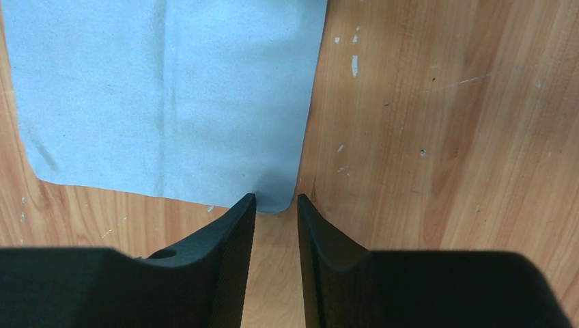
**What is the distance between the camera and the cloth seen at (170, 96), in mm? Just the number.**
135

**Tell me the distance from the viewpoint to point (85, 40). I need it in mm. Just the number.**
127

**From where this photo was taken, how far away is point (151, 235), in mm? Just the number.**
162

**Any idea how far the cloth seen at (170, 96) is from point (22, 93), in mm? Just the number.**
69

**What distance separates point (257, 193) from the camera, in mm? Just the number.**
151

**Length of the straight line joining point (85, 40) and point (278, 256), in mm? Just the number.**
140

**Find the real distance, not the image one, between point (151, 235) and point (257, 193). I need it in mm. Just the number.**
66

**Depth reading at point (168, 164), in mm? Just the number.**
147

